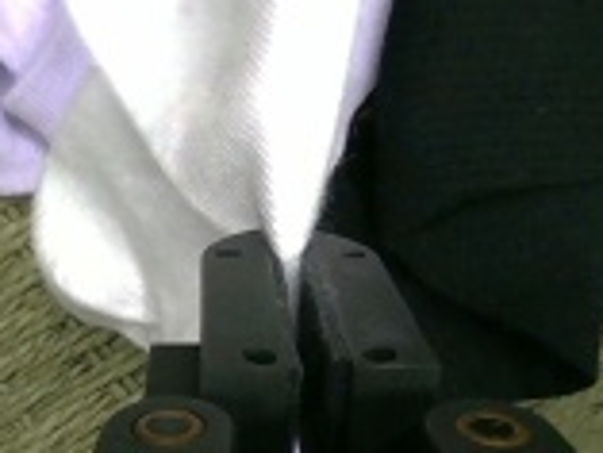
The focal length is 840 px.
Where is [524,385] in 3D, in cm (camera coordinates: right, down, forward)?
(5.6, 4.0, 21.3)

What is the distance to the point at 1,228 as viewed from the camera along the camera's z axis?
0.202m

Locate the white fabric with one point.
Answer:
(220, 94)

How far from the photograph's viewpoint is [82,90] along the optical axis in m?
0.184

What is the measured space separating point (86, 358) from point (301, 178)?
0.347 ft

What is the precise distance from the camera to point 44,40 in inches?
7.40

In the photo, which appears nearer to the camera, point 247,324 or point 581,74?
point 247,324

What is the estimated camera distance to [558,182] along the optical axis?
211 millimetres

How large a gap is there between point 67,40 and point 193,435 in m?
0.136

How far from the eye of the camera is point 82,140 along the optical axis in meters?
0.181

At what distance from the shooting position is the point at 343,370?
86 mm

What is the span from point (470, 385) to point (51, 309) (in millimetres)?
108

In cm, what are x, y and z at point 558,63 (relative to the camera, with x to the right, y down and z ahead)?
(6.1, -3.9, 21.1)

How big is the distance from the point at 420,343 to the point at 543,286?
0.424ft

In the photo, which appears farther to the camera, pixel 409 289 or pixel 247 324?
pixel 409 289

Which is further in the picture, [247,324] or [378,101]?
[378,101]

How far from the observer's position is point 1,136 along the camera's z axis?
0.628ft

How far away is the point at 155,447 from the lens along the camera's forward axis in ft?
0.236
